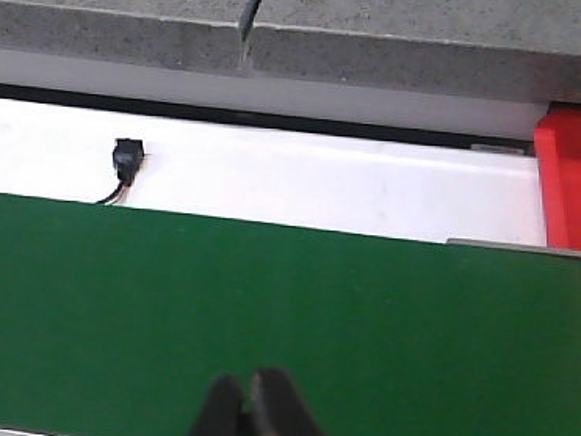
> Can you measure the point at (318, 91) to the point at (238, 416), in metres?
approx. 0.493 metres
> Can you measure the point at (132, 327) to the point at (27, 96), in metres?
approx. 0.320 metres
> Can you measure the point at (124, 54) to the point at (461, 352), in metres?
approx. 0.339 metres
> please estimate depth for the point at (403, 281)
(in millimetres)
approx. 399 millimetres
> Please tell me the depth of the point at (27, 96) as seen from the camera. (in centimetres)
approx. 62.1 centimetres
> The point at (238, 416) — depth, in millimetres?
approx. 98 millimetres
